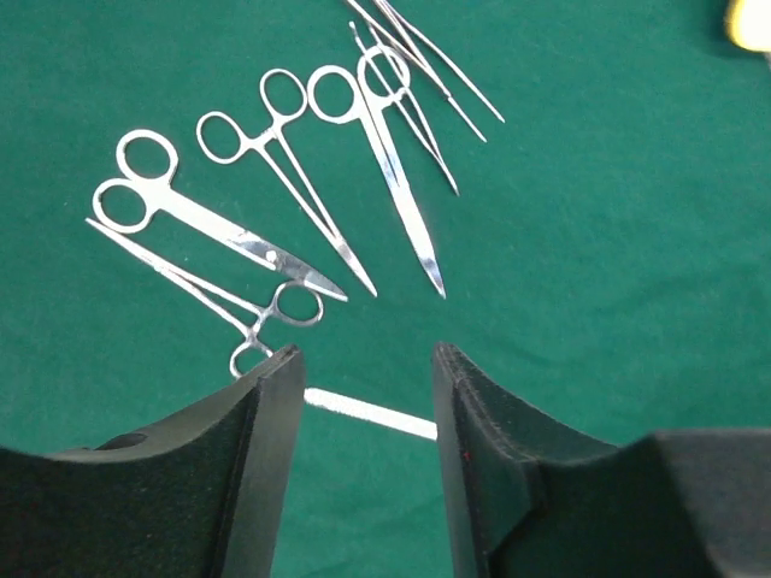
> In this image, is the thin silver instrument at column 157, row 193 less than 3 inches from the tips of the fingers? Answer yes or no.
no
